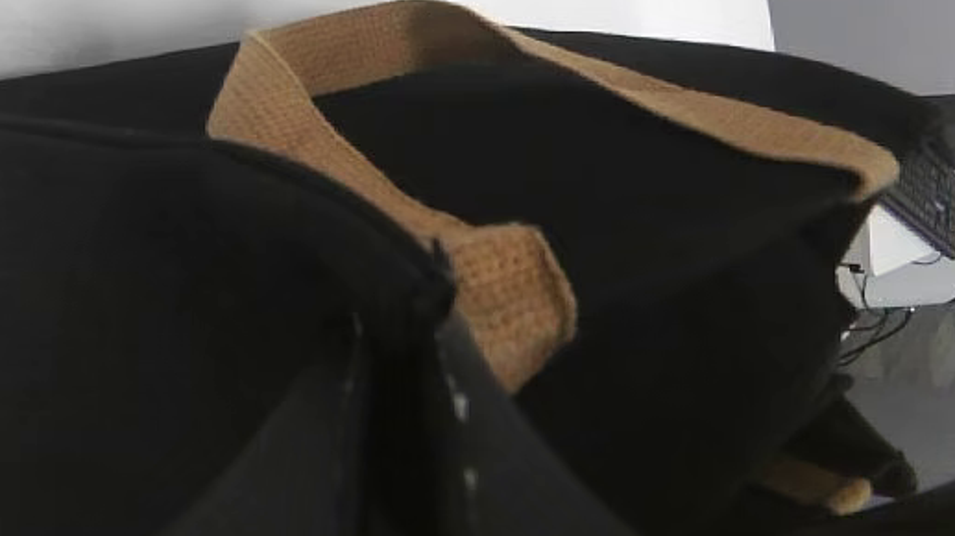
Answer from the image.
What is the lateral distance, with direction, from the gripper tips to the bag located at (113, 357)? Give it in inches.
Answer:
1.7 inches left.
